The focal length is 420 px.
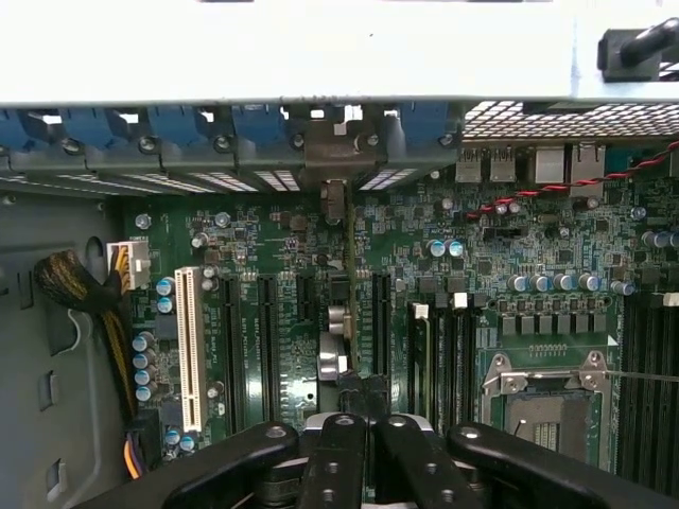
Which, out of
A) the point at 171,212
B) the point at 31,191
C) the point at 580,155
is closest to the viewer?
the point at 31,191

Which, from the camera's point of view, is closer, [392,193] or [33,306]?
[33,306]

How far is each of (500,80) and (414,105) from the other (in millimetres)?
30

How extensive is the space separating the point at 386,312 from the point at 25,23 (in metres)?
0.19

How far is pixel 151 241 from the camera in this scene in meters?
0.22

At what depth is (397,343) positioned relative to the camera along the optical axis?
23.1cm

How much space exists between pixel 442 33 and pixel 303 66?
0.03 metres

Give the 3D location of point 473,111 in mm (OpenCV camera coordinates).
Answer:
(46, -51, 142)

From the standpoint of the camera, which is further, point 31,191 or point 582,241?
point 582,241

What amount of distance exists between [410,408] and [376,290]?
2.76 inches

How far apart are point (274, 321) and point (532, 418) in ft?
0.51

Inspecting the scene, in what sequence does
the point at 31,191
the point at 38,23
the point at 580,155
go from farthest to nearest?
the point at 580,155 → the point at 31,191 → the point at 38,23

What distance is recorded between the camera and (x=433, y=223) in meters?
0.23

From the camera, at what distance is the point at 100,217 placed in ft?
0.68

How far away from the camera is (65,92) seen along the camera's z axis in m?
0.07

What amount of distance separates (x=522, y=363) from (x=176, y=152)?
21.1cm

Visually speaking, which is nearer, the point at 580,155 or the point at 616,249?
the point at 580,155

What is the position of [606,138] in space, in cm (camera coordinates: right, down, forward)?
(12.4, -5.6, 19.1)

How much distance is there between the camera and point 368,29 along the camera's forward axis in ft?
0.24

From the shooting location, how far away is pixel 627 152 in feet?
0.72

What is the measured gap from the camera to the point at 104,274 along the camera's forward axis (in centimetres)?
21.1

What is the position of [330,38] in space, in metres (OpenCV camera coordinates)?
(-0.001, -0.038, 0.072)

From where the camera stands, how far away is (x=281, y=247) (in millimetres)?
225
